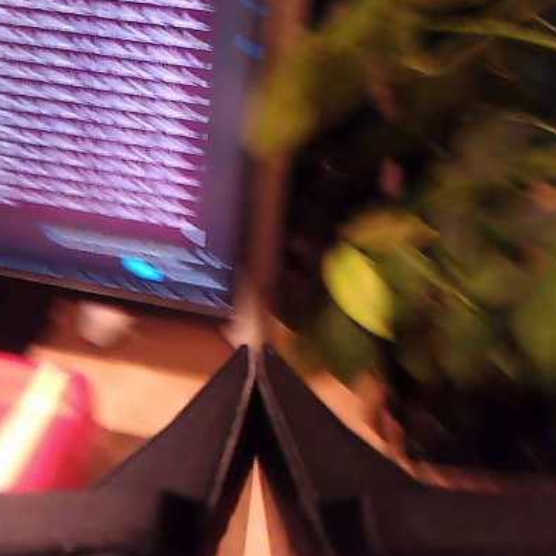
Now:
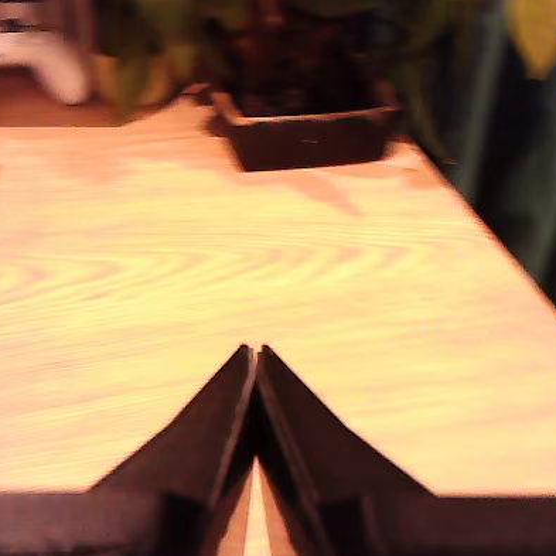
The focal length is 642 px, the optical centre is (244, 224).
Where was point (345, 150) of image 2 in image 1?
hidden
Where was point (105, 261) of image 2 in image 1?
out of view
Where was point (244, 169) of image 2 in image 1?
hidden
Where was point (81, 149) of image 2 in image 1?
hidden
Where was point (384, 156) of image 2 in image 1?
out of view
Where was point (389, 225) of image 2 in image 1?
out of view
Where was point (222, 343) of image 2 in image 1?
out of view
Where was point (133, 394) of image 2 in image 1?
out of view
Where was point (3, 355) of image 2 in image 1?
out of view
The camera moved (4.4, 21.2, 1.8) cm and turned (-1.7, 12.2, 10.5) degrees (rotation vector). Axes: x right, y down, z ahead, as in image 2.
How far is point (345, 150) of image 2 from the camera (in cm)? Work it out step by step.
Same point in image 1: hidden, so can't triangulate
Estimated depth ≈ 46.5 cm
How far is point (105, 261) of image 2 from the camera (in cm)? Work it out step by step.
Same point in image 1: out of view, so can't triangulate
Estimated depth ≈ 37.0 cm
